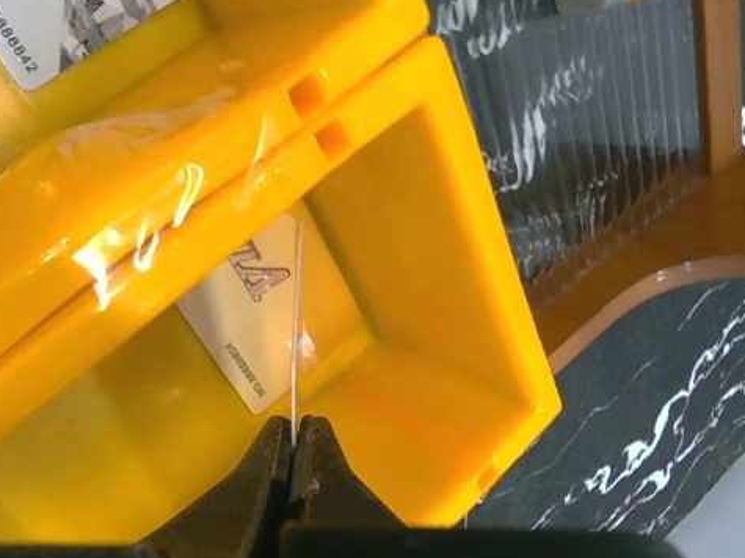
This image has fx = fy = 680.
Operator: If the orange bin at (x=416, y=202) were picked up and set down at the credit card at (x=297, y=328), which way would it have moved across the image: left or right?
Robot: left
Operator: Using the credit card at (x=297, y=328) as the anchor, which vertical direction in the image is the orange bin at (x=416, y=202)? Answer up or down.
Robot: up
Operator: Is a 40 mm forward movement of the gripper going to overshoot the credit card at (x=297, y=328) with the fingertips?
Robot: no
